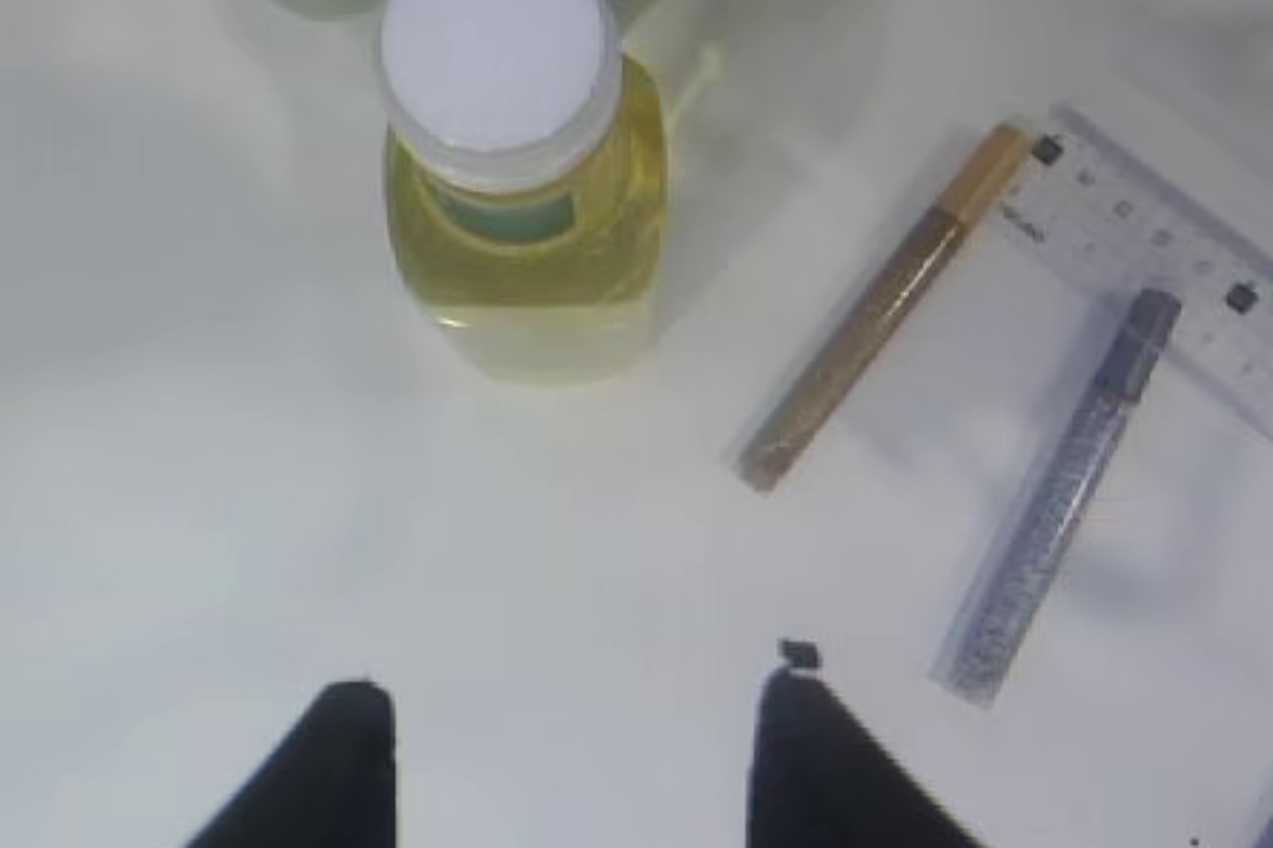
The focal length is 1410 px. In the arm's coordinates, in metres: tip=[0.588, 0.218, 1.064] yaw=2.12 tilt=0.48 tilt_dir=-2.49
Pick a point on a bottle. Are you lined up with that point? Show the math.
Bottle: pixel (528, 130)
Going straight down, the gripper lands at: (607, 628)
Error right in the picture ≈ -0.011 m
Error up in the picture ≈ 0.088 m
Picture right, in the arm's axes = (cos(yaw), sin(yaw)) = (cos(2.12), sin(2.12)) = (-0.522, 0.853)
Picture up, in the arm's axes = (-sin(yaw), cos(yaw)) = (-0.853, -0.522)
Move = error right × picture right + error up × picture up = -0.011 × (-0.522, 0.853) + 0.088 × (-0.853, -0.522) = (-0.069, -0.055) m
New position = tip + move = (0.588, 0.218) + (-0.069, -0.055) = (0.519, 0.163) m
Length of the move = √((-0.069)² + (-0.055)²) = 0.088 m
Lined up (within 0.02 m)? 0.088 ≥ 0.02, so no
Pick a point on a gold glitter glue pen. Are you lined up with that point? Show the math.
Gold glitter glue pen: pixel (936, 239)
Going straight down, the gripper lands at: (607, 628)
Error right in the picture ≈ 0.096 m
Error up in the picture ≈ 0.115 m
Picture right, in the arm's axes = (cos(yaw), sin(yaw)) = (cos(2.12), sin(2.12)) = (-0.522, 0.853)
Picture up, in the arm's axes = (-sin(yaw), cos(yaw)) = (-0.853, -0.522)
Move = error right × picture right + error up × picture up = 0.096 × (-0.522, 0.853) + 0.115 × (-0.853, -0.522) = (-0.148, 0.022) m
New position = tip + move = (0.588, 0.218) + (-0.148, 0.022) = (0.440, 0.240) m
Length of the move = √((-0.148)² + 0.022²) = 0.150 m
Lined up (within 0.02 m)? 0.150 ≥ 0.02, so no
